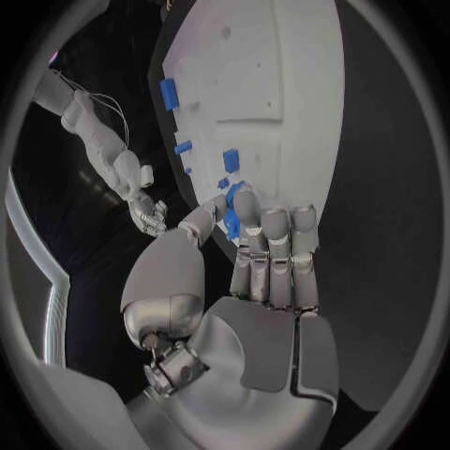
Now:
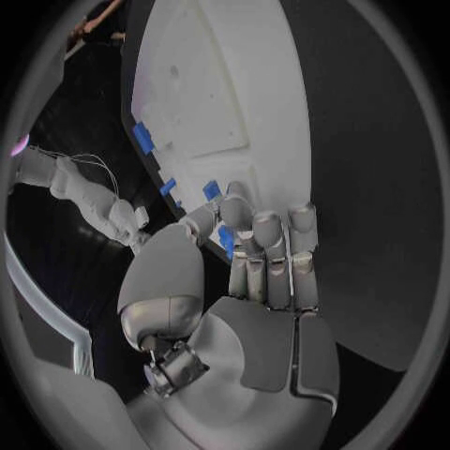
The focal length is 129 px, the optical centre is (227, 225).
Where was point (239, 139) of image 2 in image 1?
[274, 113]
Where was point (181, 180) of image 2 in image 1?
[198, 145]
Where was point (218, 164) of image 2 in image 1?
[245, 134]
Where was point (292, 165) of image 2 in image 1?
[319, 154]
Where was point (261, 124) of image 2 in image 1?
[298, 106]
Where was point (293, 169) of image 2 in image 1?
[319, 158]
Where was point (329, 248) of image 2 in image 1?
[333, 251]
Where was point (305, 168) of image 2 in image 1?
[329, 160]
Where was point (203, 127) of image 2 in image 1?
[240, 93]
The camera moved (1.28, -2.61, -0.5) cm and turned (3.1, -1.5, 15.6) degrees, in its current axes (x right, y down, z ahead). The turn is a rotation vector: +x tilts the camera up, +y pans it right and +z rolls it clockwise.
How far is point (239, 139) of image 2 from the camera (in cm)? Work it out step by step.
Same point in image 1: (274, 113)
Lens distortion: too large to triangulate
Depth by eye ~ 11.0 cm
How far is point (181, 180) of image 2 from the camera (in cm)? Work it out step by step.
Same point in image 1: (198, 145)
Lens distortion: too large to triangulate
Depth by eye ~ 26.5 cm
